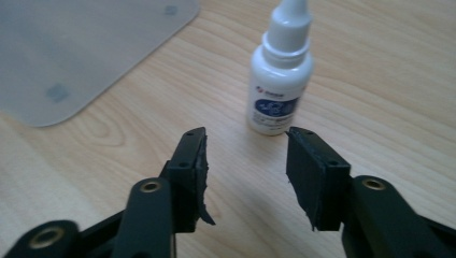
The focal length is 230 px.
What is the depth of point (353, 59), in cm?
18.1
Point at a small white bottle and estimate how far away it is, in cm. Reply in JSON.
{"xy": [282, 61], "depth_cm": 10.1}
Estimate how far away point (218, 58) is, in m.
0.18
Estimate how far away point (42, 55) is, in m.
0.19
